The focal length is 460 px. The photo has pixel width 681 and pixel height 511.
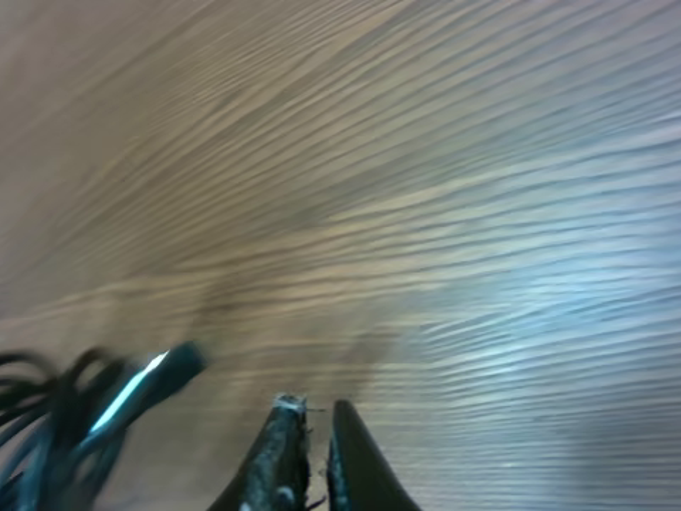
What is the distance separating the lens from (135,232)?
382 millimetres

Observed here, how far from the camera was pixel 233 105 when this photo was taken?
344 millimetres

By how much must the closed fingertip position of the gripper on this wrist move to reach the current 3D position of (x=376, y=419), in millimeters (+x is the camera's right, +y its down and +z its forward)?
(23, 54, 155)

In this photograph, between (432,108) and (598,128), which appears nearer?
(598,128)

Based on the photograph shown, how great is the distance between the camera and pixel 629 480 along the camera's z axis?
0.629 feet

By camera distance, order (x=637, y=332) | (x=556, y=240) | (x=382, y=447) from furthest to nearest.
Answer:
(x=382, y=447)
(x=556, y=240)
(x=637, y=332)

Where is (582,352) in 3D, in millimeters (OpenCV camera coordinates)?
(107, 43, 207)

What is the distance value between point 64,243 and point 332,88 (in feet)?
1.025

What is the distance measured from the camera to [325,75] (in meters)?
0.303

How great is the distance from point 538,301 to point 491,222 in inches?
1.77

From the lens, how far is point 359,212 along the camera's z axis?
0.275 meters

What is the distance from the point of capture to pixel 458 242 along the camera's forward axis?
242 mm

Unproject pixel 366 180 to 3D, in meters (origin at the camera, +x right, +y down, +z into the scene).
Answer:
(0.016, -0.044, 0.276)

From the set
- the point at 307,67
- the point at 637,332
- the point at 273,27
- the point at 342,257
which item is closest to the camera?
the point at 637,332

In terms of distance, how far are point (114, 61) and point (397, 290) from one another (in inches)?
14.87

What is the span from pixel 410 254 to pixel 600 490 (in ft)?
0.443

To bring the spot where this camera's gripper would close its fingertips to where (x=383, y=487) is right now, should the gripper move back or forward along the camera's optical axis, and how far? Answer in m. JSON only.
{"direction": "back", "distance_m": 0.034}

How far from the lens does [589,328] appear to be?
207mm

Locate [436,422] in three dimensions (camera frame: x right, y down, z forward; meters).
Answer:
(0.048, 0.084, 0.234)

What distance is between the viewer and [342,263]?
0.903ft

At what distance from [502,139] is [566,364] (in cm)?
11.3

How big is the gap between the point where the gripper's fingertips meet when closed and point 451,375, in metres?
0.153

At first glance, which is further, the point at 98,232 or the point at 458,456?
the point at 98,232

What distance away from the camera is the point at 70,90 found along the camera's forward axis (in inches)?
18.82

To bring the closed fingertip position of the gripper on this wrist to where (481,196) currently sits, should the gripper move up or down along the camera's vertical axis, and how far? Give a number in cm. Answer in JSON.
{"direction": "up", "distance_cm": 6.5}

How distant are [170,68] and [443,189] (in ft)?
0.909

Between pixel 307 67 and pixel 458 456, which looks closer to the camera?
pixel 458 456
